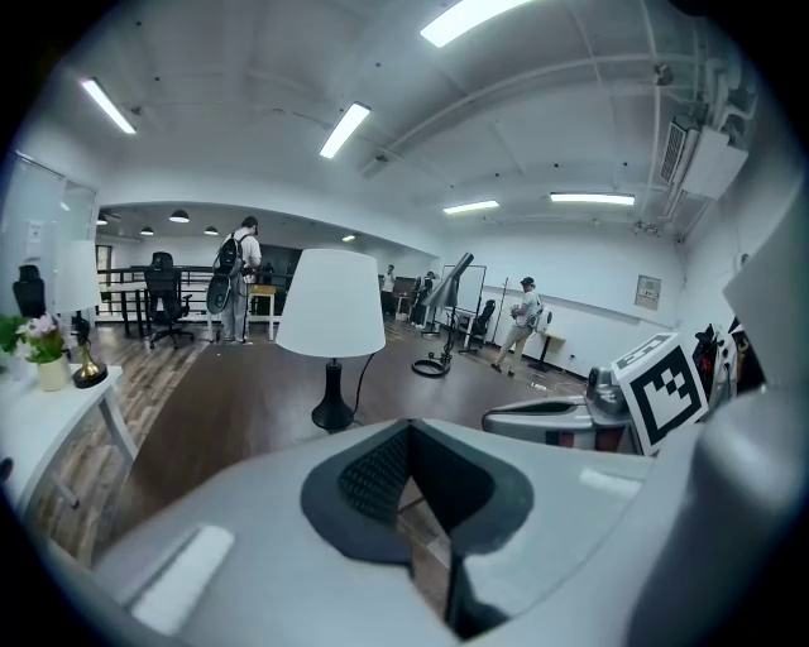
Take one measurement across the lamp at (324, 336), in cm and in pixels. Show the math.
Actual span ≈ 17.5 cm
Edges: (280, 326), (377, 349)
Span in the image = √((377 - 280)² + (349 - 326)²) = 100 px
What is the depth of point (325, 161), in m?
2.818
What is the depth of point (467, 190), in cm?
327.3
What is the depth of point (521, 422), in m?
0.137
